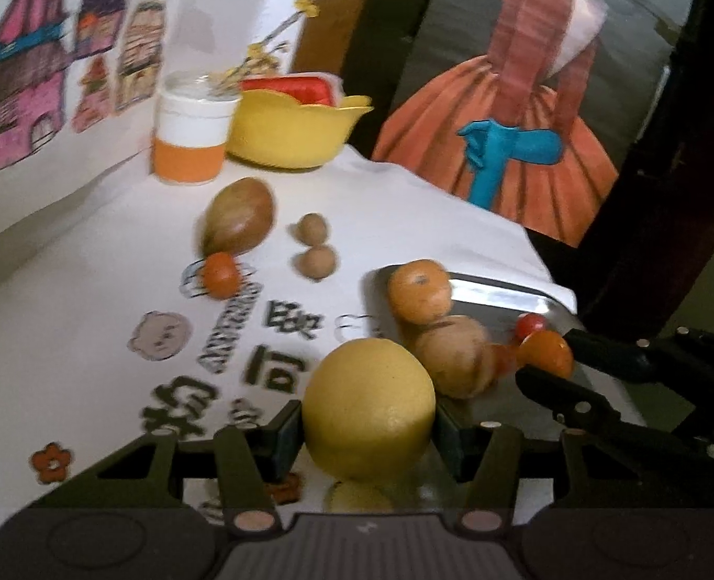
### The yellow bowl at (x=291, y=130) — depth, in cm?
40.3

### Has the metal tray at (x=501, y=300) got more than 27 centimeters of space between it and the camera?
Yes

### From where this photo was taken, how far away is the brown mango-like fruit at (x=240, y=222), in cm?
26.6

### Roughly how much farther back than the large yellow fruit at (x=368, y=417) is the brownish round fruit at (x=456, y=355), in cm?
9.1

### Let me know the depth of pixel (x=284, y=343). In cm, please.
23.0

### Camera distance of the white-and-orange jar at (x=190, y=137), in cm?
33.1

